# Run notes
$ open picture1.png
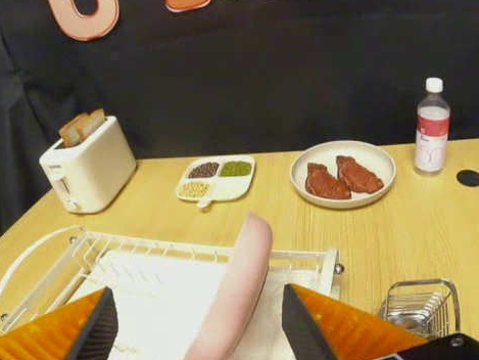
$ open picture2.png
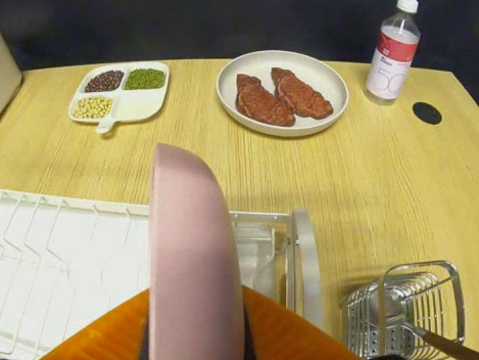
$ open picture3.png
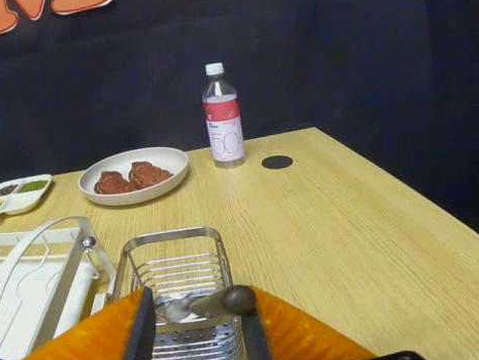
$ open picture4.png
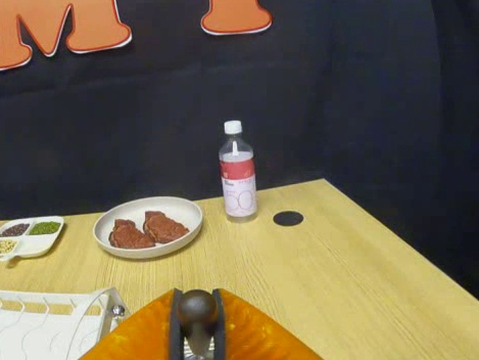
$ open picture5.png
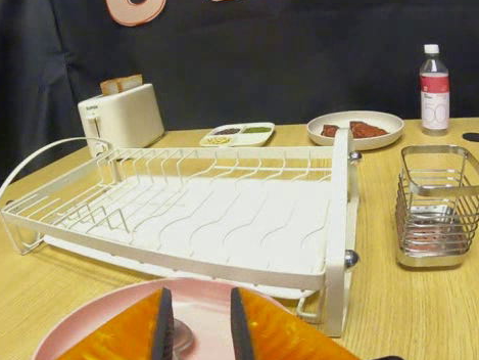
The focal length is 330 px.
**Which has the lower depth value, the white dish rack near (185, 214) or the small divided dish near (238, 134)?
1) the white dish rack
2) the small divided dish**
1)

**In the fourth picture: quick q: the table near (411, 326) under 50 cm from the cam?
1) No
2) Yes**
2)

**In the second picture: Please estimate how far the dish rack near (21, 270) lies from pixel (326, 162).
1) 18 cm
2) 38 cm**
2)

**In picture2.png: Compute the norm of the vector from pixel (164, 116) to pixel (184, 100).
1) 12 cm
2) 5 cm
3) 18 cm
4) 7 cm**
2)

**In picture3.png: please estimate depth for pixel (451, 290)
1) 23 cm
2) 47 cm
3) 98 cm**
1)

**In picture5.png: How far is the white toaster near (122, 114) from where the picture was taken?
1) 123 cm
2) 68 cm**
2)

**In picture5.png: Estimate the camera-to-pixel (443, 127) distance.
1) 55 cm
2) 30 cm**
1)

